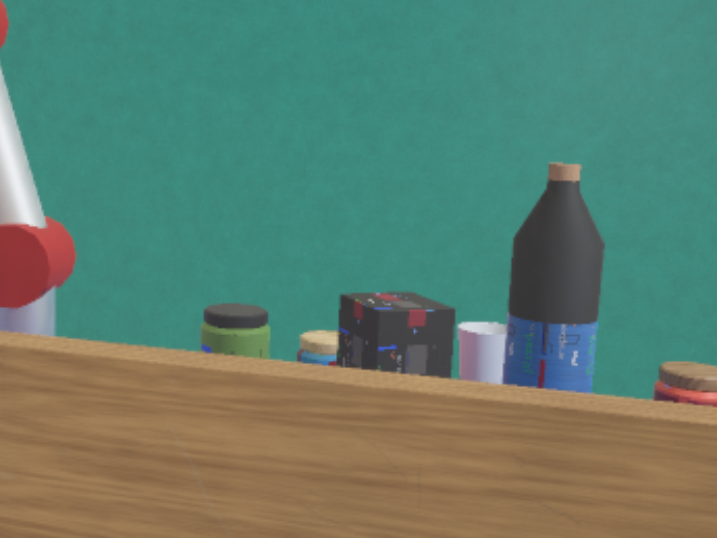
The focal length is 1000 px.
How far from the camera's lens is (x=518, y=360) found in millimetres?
1065

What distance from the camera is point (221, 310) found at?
108.5 centimetres

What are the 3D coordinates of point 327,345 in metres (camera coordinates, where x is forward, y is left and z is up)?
(1.129, 0.036, -0.086)

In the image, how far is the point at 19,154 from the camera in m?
1.07

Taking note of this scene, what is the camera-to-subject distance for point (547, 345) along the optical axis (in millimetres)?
1047

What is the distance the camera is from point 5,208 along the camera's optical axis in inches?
41.65

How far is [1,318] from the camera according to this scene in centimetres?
108.1

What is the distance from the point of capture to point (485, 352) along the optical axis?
120.5 centimetres

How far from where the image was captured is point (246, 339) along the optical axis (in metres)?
1.06

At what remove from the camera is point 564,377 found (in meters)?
1.05

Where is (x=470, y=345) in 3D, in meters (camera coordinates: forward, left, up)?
(1.211, -0.128, -0.090)

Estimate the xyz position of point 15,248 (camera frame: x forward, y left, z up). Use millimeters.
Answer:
(1048, 370, 22)

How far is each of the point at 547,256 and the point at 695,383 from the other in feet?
0.59
